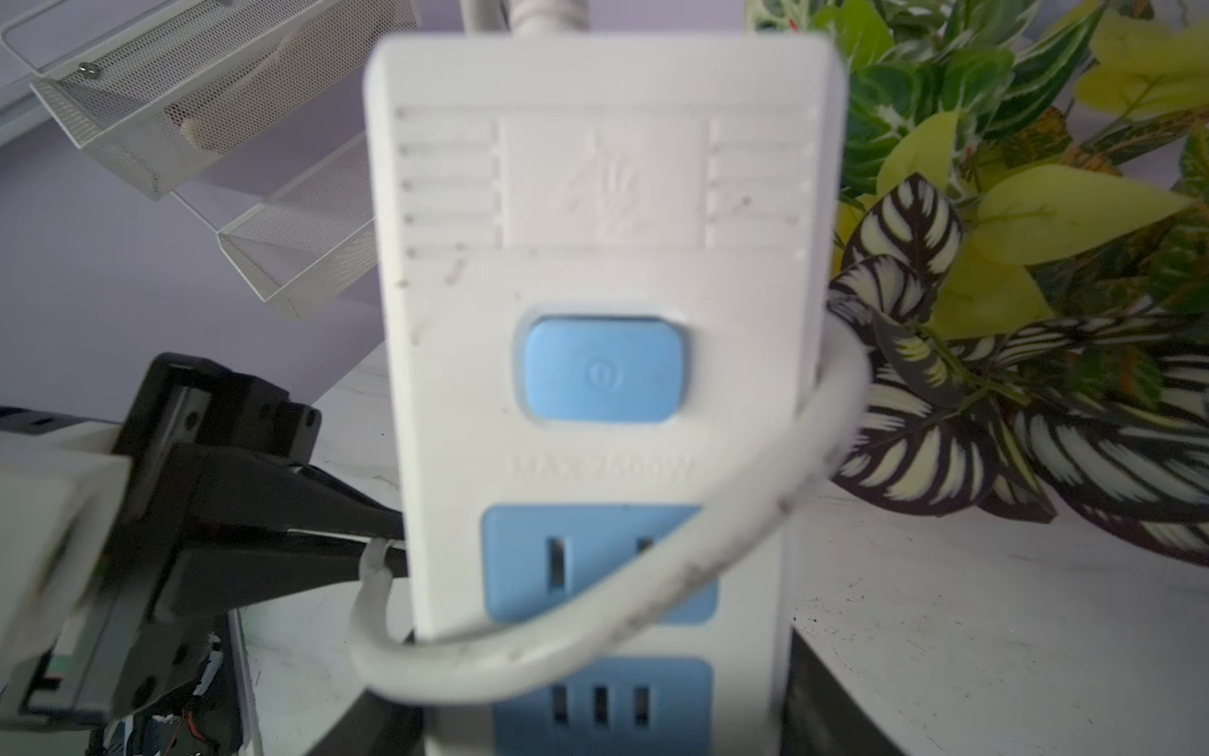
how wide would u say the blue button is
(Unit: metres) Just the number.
0.013
